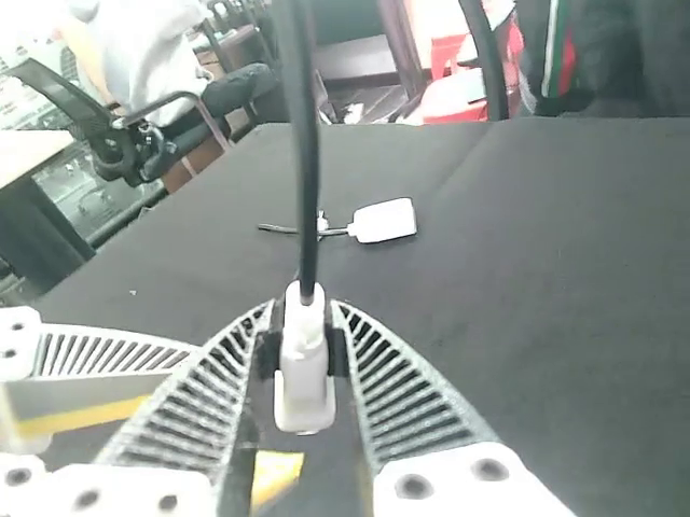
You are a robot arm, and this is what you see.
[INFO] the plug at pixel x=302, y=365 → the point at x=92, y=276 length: 59.8 centimetres
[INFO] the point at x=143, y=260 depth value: 60.8 centimetres
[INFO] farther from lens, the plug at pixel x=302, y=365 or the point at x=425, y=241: the point at x=425, y=241
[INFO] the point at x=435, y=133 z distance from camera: 57.5 centimetres
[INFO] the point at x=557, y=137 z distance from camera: 46.1 centimetres
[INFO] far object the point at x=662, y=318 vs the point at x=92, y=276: the point at x=92, y=276
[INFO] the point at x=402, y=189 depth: 50.0 centimetres
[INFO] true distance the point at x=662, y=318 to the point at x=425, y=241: 18.2 centimetres
